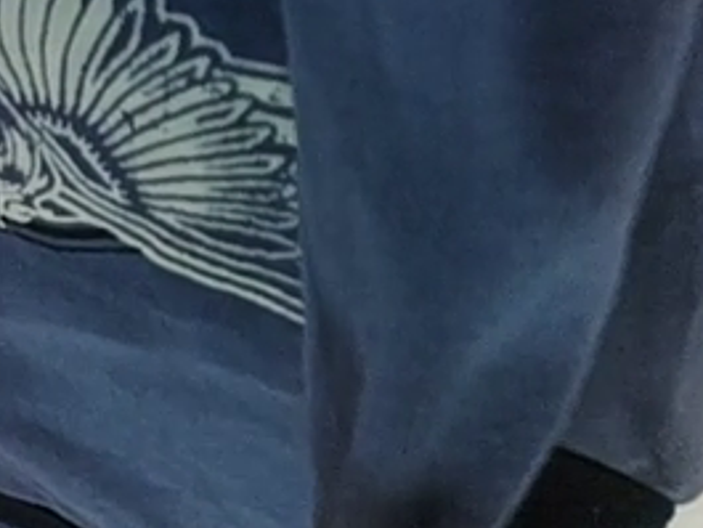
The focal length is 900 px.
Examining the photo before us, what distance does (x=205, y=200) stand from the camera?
13.6cm

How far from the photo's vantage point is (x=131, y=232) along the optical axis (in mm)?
146

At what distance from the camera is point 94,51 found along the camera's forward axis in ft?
0.41

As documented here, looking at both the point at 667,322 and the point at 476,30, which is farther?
the point at 667,322

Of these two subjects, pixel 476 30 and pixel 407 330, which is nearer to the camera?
pixel 476 30

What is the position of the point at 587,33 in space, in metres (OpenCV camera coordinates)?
(0.025, -0.024, 0.092)

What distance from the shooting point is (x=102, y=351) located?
0.17m

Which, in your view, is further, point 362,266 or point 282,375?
point 282,375

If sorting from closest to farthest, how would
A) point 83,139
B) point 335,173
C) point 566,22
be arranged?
point 566,22, point 335,173, point 83,139

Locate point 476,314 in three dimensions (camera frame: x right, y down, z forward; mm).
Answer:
(16, 6, 113)

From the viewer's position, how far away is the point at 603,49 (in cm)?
9.2

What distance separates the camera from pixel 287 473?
166mm

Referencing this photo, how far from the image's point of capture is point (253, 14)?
11.6cm

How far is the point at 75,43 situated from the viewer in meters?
0.12

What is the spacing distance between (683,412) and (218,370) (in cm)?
7.7

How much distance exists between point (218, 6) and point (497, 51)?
0.137 ft

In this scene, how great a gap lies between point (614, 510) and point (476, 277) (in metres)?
0.05

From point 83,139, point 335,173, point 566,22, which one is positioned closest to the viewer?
point 566,22

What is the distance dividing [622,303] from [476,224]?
0.02m

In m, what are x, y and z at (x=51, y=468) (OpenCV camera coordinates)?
(-0.067, 0.048, 0.194)

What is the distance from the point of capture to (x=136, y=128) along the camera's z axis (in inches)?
5.21

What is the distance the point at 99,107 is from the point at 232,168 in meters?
0.02

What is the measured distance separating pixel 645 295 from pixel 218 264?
0.07 metres
